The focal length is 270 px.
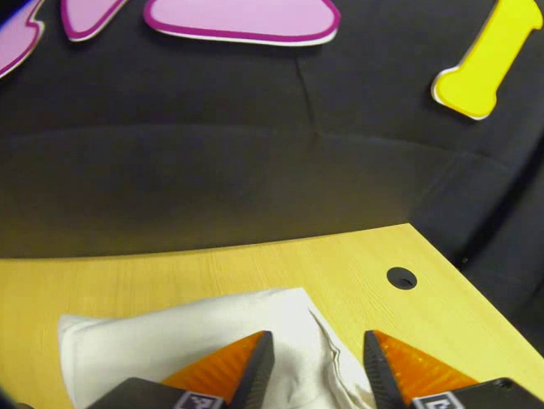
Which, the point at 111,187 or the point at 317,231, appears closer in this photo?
the point at 111,187

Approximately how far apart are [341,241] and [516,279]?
562 millimetres

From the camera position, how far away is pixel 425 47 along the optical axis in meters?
0.196

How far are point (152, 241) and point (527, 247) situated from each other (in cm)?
82.0

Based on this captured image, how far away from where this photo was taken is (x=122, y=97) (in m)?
0.165

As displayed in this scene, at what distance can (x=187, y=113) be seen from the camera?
19.8 centimetres

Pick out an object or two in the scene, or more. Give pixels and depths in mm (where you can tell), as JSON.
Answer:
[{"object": "off-white trousers", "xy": [190, 335]}, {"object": "wooden table", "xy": [479, 335], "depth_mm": 263}]

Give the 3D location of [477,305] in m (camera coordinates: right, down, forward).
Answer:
(0.350, 0.202, 0.327)

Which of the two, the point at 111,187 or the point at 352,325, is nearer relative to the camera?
the point at 111,187

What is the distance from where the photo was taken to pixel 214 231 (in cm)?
33.9

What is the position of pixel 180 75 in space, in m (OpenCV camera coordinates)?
(-0.073, -0.109, 0.170)

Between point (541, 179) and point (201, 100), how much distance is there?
0.713 m

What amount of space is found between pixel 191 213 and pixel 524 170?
0.704 metres

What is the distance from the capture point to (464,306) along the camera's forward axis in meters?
0.330

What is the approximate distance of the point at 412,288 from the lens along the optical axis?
0.365 meters

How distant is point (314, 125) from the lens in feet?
0.814

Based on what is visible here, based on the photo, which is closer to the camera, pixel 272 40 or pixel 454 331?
pixel 272 40

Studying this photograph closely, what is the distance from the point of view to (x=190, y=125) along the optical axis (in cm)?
20.8
